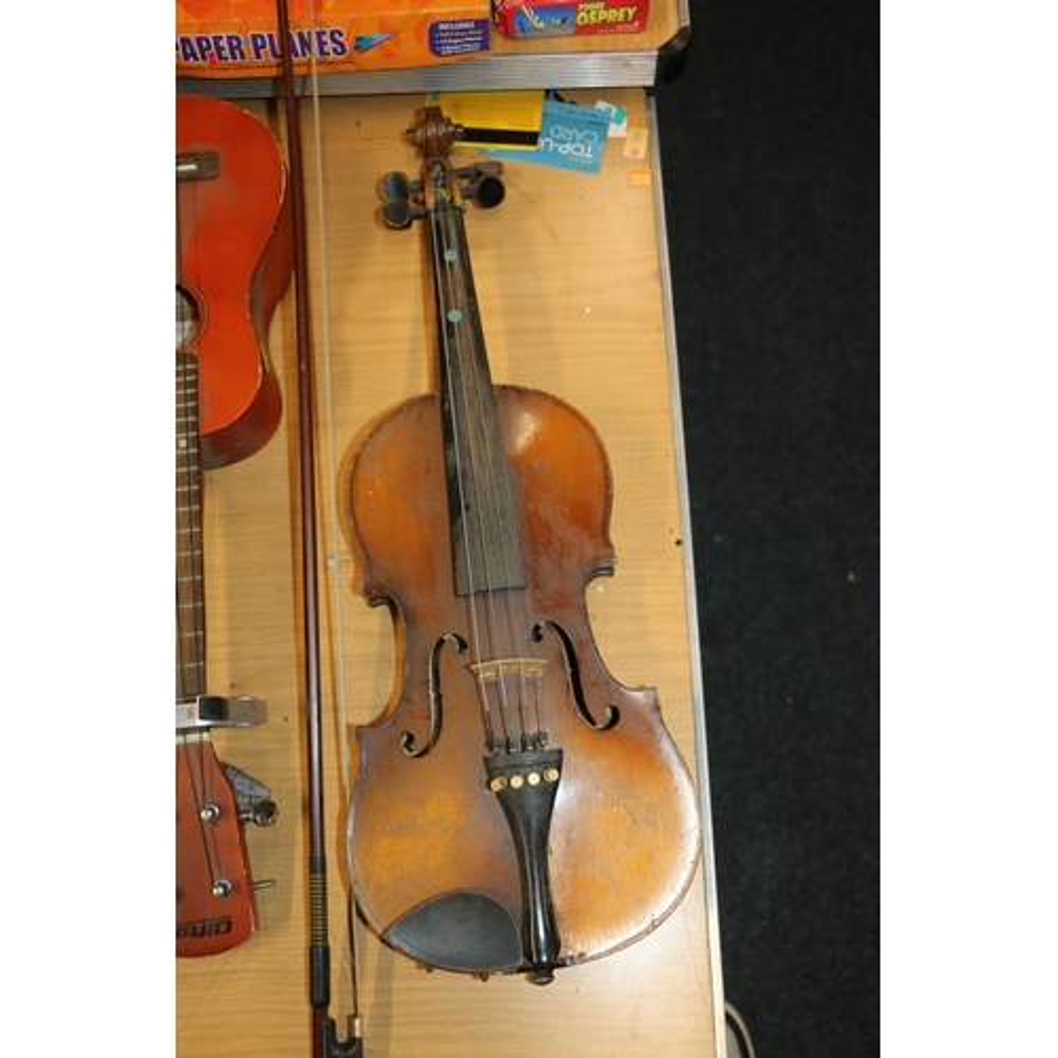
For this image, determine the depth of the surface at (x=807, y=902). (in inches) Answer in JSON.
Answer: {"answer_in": 60.1}
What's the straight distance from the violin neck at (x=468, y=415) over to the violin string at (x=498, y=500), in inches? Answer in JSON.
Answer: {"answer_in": 2.4}
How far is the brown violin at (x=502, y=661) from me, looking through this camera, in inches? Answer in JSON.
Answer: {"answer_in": 44.2}
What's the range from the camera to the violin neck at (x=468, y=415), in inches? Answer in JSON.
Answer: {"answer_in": 45.6}
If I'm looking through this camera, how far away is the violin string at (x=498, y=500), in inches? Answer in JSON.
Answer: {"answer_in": 45.1}
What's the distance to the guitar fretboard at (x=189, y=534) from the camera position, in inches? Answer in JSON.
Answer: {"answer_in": 45.0}
